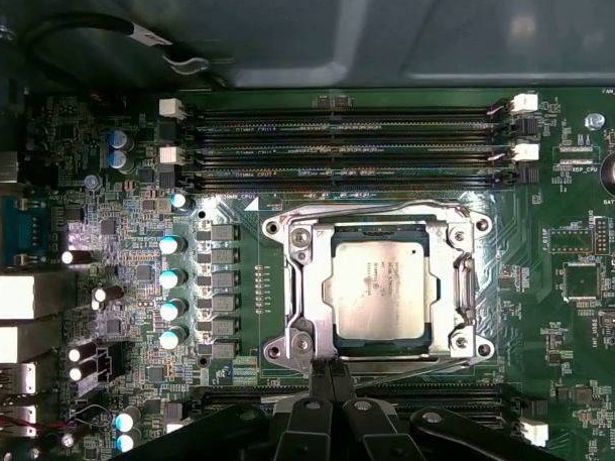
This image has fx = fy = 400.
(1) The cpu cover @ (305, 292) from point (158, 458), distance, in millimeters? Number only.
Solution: 101
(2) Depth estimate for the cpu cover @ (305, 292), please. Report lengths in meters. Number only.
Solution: 0.173
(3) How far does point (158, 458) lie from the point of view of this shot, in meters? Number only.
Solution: 0.079
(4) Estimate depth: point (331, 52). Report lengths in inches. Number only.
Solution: 6.3
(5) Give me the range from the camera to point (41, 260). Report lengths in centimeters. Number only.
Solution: 17.9
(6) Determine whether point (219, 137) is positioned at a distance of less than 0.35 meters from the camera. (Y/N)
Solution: Y
